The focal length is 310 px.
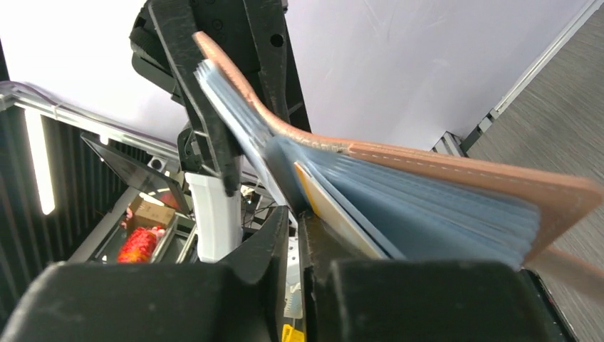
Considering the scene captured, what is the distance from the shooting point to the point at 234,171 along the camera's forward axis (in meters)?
0.14

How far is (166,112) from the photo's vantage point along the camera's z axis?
677 millimetres

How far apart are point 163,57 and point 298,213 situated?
20.7 cm

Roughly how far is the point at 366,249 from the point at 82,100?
79.4cm

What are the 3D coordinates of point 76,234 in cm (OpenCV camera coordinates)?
(-260.1, 69.5, 357.9)

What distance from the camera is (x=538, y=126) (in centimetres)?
43.8

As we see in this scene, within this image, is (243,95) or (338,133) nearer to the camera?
(243,95)

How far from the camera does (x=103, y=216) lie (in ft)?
13.07

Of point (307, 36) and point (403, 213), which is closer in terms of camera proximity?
point (403, 213)

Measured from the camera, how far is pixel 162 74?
27.1 centimetres

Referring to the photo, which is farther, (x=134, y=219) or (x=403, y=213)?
(x=134, y=219)

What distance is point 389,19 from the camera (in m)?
0.53

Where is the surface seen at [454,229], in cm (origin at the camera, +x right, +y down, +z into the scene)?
(4.4, 1.5, 8.6)

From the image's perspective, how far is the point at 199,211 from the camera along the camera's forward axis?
38.3 centimetres

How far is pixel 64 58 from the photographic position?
24.38 inches

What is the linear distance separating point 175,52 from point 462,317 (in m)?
0.17

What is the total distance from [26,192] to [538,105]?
11.524 feet

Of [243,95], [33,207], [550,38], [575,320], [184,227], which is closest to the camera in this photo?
[243,95]

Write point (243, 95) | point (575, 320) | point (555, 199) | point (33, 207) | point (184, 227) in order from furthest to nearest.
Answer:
point (184, 227) → point (33, 207) → point (575, 320) → point (243, 95) → point (555, 199)

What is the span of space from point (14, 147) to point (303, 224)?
3.19m

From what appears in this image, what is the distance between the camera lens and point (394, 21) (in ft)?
1.74

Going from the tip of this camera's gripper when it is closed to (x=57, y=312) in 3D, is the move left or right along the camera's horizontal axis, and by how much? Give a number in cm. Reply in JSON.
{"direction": "left", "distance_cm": 2.1}

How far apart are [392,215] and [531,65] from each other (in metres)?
0.60

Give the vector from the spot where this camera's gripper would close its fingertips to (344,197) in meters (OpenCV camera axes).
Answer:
(0.018, -0.011, -0.051)

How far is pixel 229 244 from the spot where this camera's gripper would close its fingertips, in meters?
0.30

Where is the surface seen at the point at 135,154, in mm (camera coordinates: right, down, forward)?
(-394, -48, 743)

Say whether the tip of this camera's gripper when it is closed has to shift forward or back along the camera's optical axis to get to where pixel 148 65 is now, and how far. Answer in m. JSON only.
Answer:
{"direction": "forward", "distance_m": 0.118}
